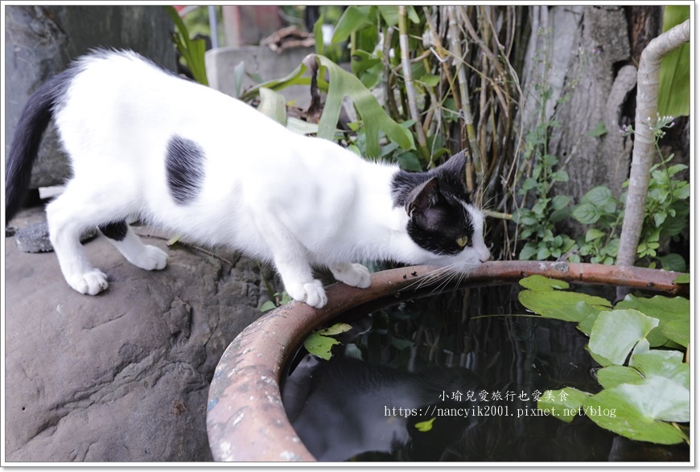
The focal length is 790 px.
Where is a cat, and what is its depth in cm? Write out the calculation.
Pixel: (230, 182)
Endpoints: (17, 133), (483, 242)
Size in the image = sqrt((483 - 17)^2 + (242 - 133)^2) = 479 px
True size: about 49.4 cm
Distance from the camera = focal length * true size / size in the image = 790 * 49.4 / 479 = 81.5 cm
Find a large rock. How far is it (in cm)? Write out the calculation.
Pixel: (120, 353)
Endpoints: (6, 411), (267, 276)
Size in the image = sqrt((267 - 6)^2 + (411 - 276)^2) = 294 px
True size: about 29.9 cm
Distance from the camera = focal length * true size / size in the image = 790 * 29.9 / 294 = 80.3 cm
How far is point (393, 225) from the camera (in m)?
0.779
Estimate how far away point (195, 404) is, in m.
0.800
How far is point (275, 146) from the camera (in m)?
0.779
